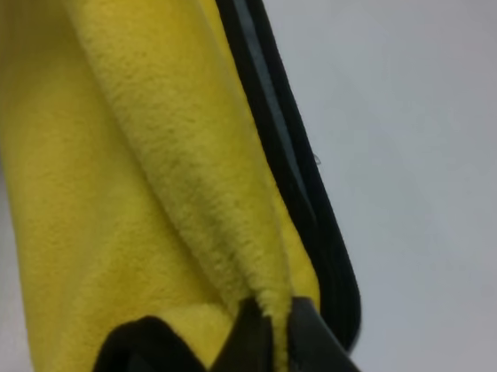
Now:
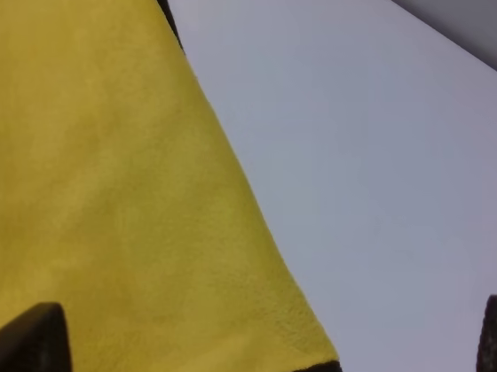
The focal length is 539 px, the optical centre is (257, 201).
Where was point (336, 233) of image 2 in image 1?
[418, 198]
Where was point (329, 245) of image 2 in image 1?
[410, 211]
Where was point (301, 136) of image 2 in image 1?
[384, 96]
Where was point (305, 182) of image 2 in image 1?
[387, 144]
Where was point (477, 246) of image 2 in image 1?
out of view
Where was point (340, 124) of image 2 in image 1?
[426, 84]
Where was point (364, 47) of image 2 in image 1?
[455, 2]
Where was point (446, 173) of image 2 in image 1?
out of view
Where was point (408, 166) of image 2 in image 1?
out of view
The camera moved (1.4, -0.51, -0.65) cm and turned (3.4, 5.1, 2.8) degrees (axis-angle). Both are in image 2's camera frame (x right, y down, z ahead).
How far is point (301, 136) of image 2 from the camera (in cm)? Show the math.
Same point in image 1: (384, 96)
Lens distortion: small
Without the rotation = (384, 96) rotated by (-3.4, -5.1, -2.8) degrees = (329, 126)
Parallax in x = 329 - 301 = 28 px
Pixels from centre = 329 - 257 = 72 px
Depth = (focal length * move right - pixels from centre * move ahead) / parallax = (539 * 1.4 - 72 * (-0.65)) / 28 = (754.6 - (-46.8)) / 28 = 801.4 / 28 = 28.6 cm
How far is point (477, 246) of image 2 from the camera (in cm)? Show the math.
Same point in image 1: out of view, so can't triangulate
Depth by eye ≈ 28.5 cm
